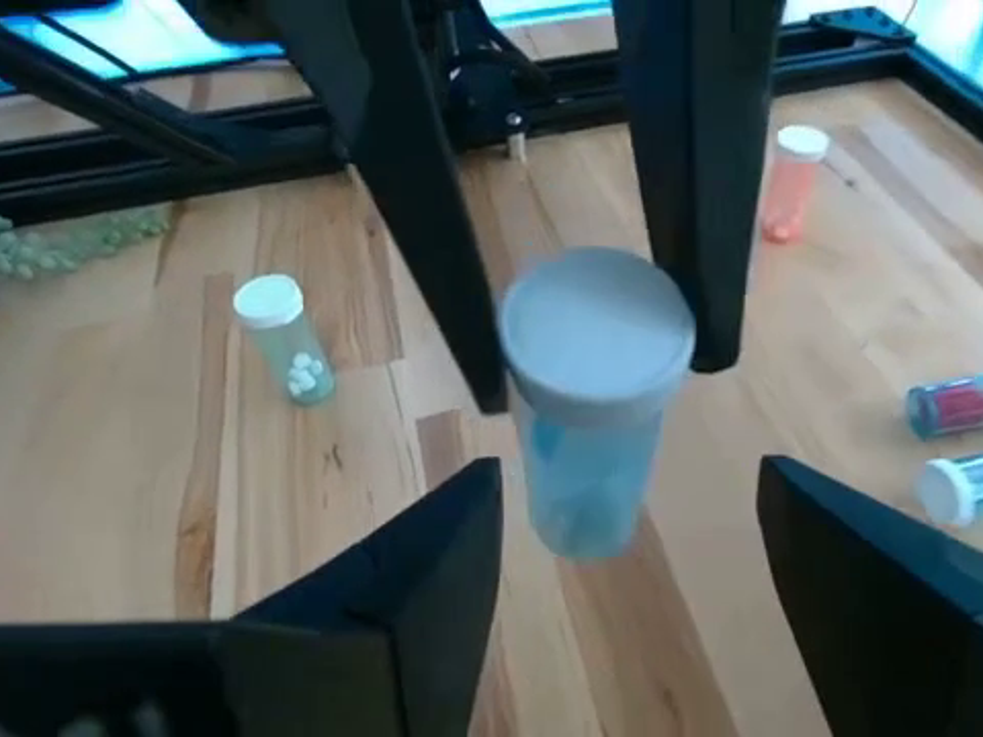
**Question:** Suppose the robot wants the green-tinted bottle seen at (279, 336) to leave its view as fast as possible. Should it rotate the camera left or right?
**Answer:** right

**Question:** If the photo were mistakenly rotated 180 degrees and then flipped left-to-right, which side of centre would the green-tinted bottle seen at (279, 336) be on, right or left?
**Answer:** left

